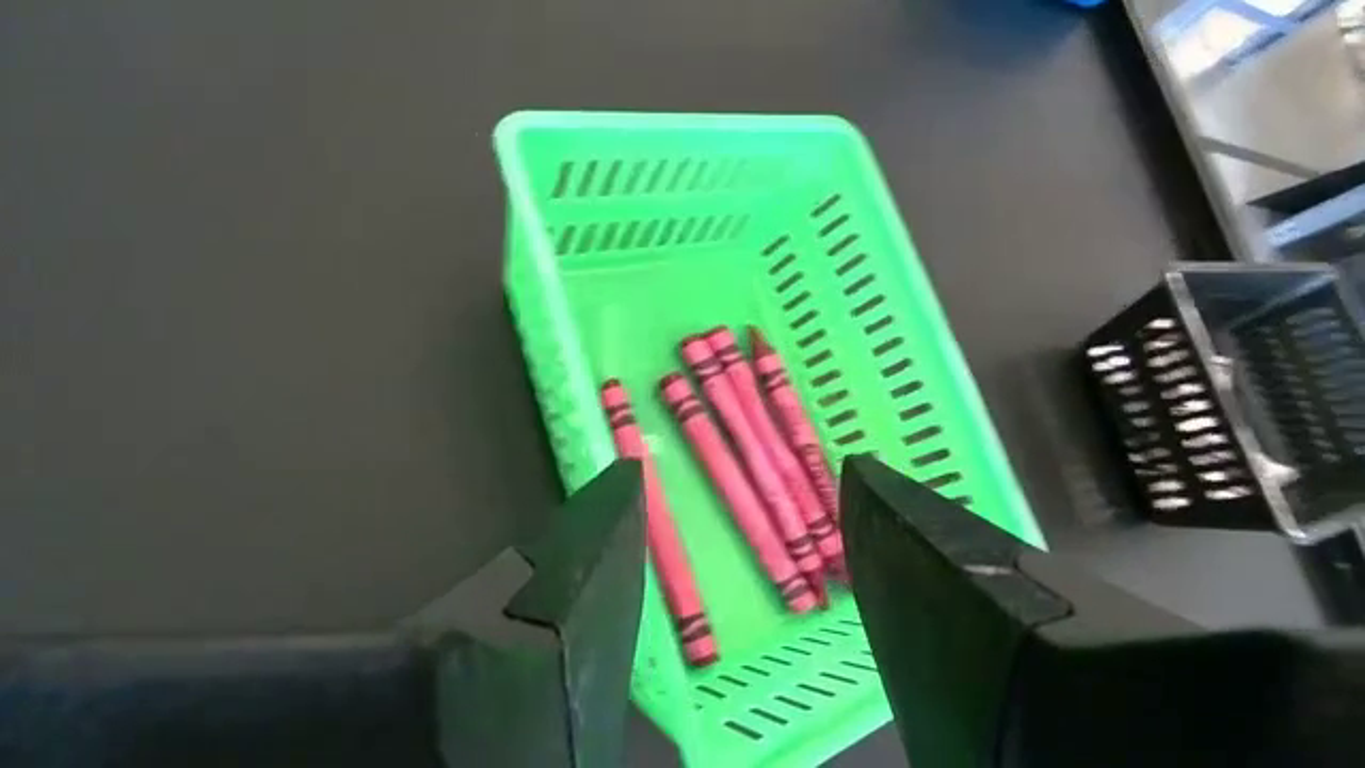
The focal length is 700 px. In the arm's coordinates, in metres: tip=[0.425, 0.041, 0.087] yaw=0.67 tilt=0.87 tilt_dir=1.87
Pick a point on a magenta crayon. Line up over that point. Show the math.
Magenta crayon: pixel (698, 355)
Where the gripper would land: (586, 585)
Gap right in the image ≈ 0.029 m
Gap up in the image ≈ 0.070 m
Image right, in the arm's axes = (cos(yaw), sin(yaw)) = (cos(0.67), sin(0.67)) = (0.784, 0.621)
Image up, in the arm's axes = (-sin(yaw), cos(yaw)) = (-0.621, 0.784)
Move = gap right · image right + gap up · image up = 0.029 · (0.784, 0.621) + 0.070 · (-0.621, 0.784) = (-0.021, 0.073) m
Target = tip + move = (0.425, 0.041) + (-0.021, 0.073) = (0.404, 0.114) m
Distance to move = √((-0.021)² + 0.073²) = 0.076 m
Already lined up (within 0.02 m)? 0.076 ≥ 0.02, so no
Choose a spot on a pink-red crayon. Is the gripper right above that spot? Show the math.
Pink-red crayon: pixel (689, 412)
Where the gripper would land: (586, 585)
Gap right in the image ≈ 0.026 m
Gap up in the image ≈ 0.051 m
Image right, in the arm's axes = (cos(yaw), sin(yaw)) = (cos(0.67), sin(0.67)) = (0.784, 0.621)
Image up, in the arm's axes = (-sin(yaw), cos(yaw)) = (-0.621, 0.784)
Move = gap right · image right + gap up · image up = 0.026 · (0.784, 0.621) + 0.051 · (-0.621, 0.784) = (-0.011, 0.056) m
Target = tip + move = (0.425, 0.041) + (-0.011, 0.056) = (0.414, 0.097) m
Distance to move = √((-0.011)² + 0.056²) = 0.057 m
Lined up (within 0.02 m)? 0.057 ≥ 0.02, so no
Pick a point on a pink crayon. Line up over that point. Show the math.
Pink crayon: pixel (817, 519)
Where the gripper would land: (586, 585)
Gap right in the image ≈ 0.069 m
Gap up in the image ≈ 0.023 m
Image right, in the arm's axes = (cos(yaw), sin(yaw)) = (cos(0.67), sin(0.67)) = (0.784, 0.621)
Image up, in the arm's axes = (-sin(yaw), cos(yaw)) = (-0.621, 0.784)
Move = gap right · image right + gap up · image up = 0.069 · (0.784, 0.621) + 0.023 · (-0.621, 0.784) = (0.040, 0.061) m
Target = tip + move = (0.425, 0.041) + (0.040, 0.061) = (0.465, 0.102) m
Distance to move = √(0.040² + 0.061²) = 0.073 m
Already lined up (within 0.02 m)? 0.073 ≥ 0.02, so no
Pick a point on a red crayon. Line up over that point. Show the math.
Red crayon: pixel (775, 380)
Where the gripper would land: (586, 585)
Gap right in the image ≈ 0.056 m
Gap up in the image ≈ 0.066 m
Image right, in the arm's axes = (cos(yaw), sin(yaw)) = (cos(0.67), sin(0.67)) = (0.784, 0.621)
Image up, in the arm's axes = (-sin(yaw), cos(yaw)) = (-0.621, 0.784)
Move = gap right · image right + gap up · image up = 0.056 · (0.784, 0.621) + 0.066 · (-0.621, 0.784) = (0.003, 0.087) m
Target = tip + move = (0.425, 0.041) + (0.003, 0.087) = (0.428, 0.128) m
Distance to move = √(0.003² + 0.087²) = 0.087 m
Already lined up (within 0.02 m)? 0.087 ≥ 0.02, so no
